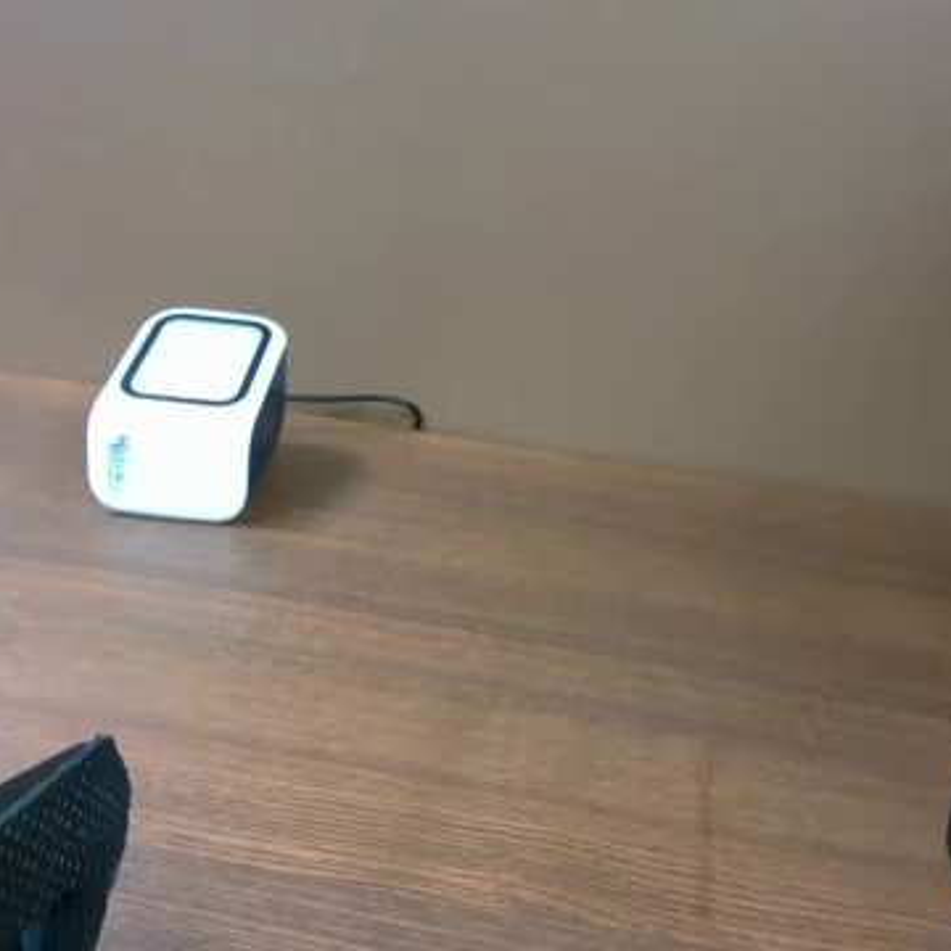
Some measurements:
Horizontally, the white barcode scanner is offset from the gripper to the left.
